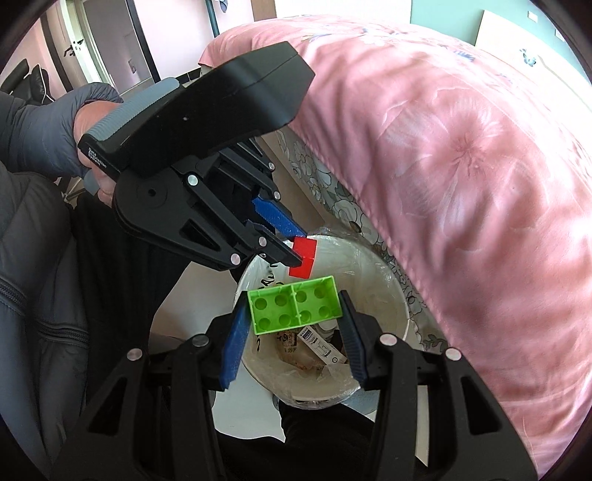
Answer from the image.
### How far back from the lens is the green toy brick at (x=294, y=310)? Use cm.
Roughly 10.4 cm from the viewpoint.

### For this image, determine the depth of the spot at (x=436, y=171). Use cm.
Close to 14.4 cm.

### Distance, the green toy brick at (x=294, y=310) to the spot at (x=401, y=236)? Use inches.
Approximately 5.8 in.

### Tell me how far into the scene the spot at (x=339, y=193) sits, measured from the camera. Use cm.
Somewhere near 31.7 cm.

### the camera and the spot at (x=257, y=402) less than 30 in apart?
Yes

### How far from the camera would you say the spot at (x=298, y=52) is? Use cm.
Close to 23.2 cm.

